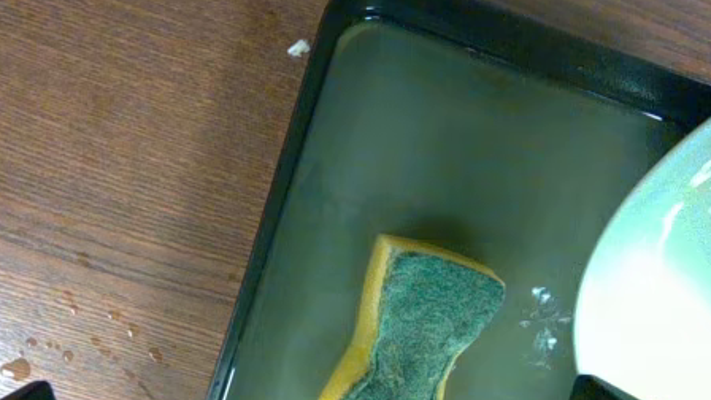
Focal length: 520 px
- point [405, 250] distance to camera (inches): 8.7
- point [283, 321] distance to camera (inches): 9.3
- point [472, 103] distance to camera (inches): 9.5
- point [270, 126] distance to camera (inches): 9.3
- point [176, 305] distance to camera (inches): 9.2
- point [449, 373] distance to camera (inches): 9.8
